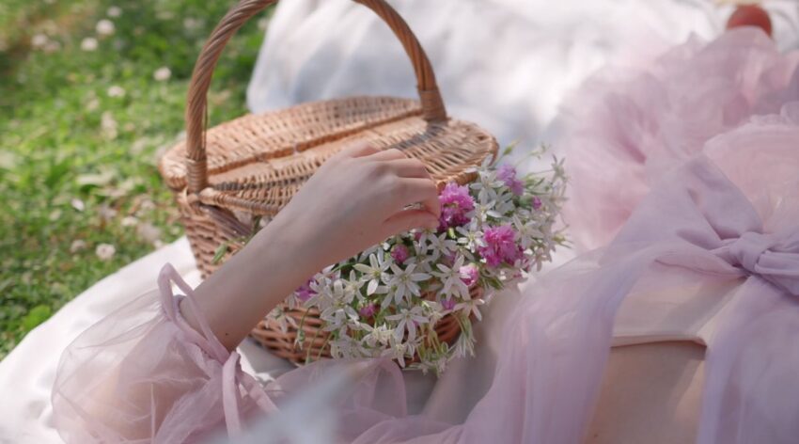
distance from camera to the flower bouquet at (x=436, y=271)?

Roughly 0.953 metres.

